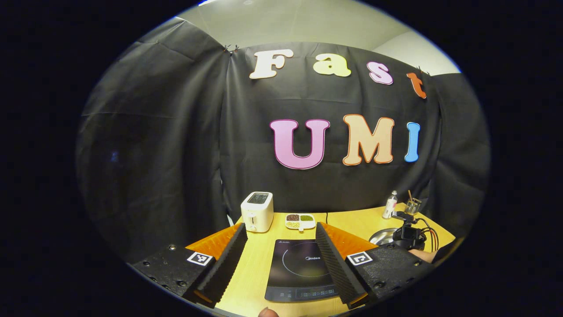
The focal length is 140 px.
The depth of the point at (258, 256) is 403 millimetres.
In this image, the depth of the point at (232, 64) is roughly 716 millimetres.
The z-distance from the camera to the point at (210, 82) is 651 millimetres.
